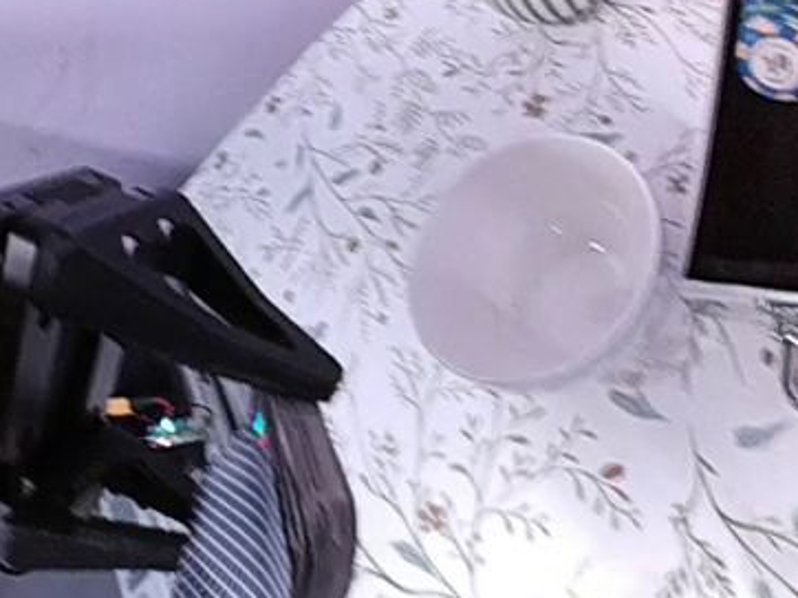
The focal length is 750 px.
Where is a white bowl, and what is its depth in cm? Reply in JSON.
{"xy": [534, 270], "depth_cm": 35.6}
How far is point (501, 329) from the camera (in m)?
0.347
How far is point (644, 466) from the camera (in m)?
0.311
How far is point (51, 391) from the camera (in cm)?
18.9
